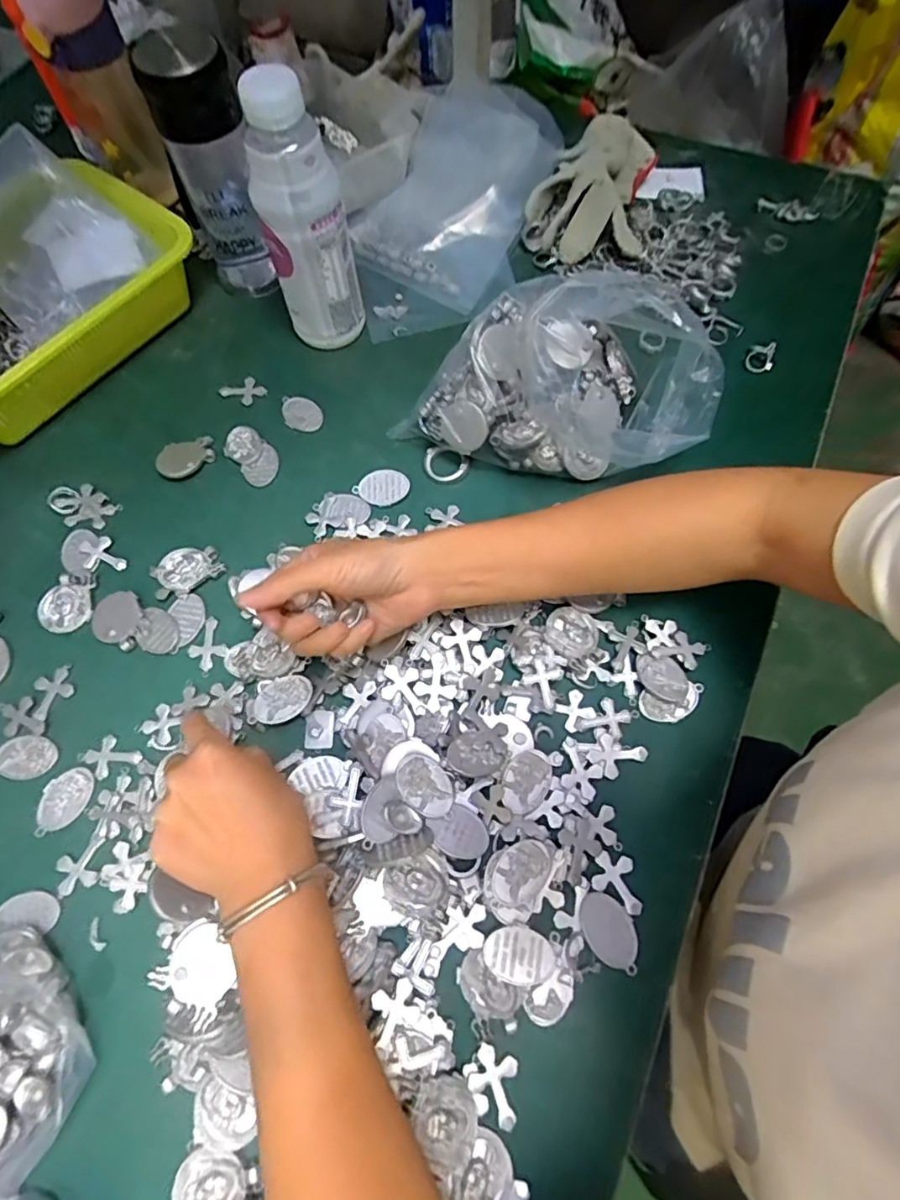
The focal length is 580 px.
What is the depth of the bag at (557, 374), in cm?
45.3
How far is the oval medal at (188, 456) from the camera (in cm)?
49.9
